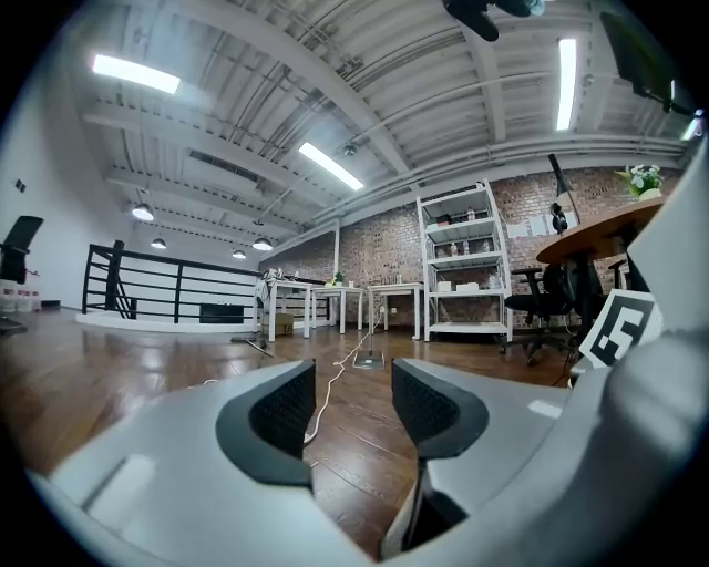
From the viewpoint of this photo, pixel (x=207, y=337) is 1.58m away.
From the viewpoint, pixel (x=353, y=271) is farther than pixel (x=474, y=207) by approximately 1.58m.
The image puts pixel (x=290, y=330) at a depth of 2.40m.
